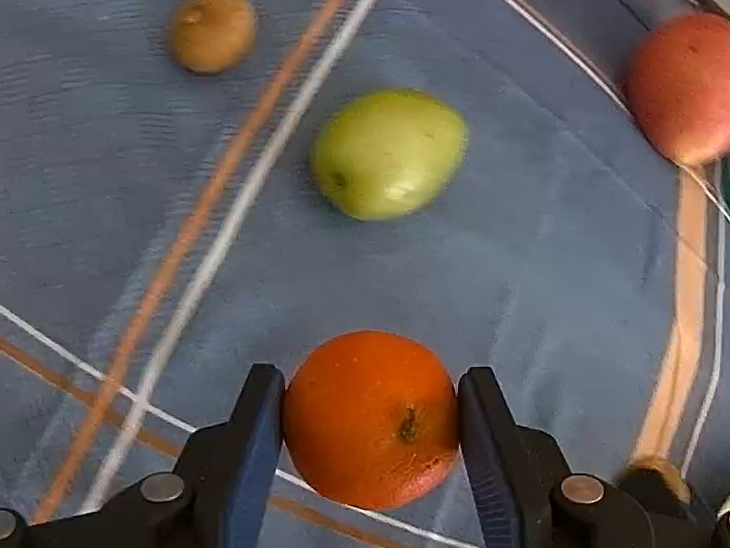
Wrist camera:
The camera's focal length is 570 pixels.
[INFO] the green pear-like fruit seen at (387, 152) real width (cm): 5
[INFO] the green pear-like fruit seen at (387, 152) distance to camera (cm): 16
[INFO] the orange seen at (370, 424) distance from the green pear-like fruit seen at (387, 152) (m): 0.08
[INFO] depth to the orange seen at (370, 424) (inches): 4
